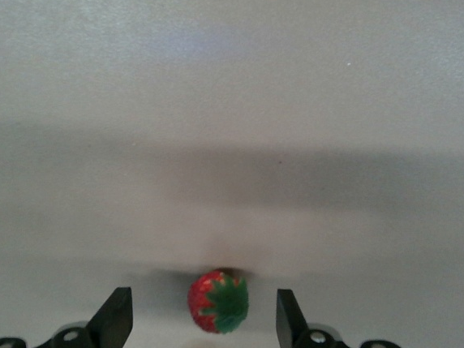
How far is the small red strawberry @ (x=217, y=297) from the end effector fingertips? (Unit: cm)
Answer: 0.8 cm in a straight line.
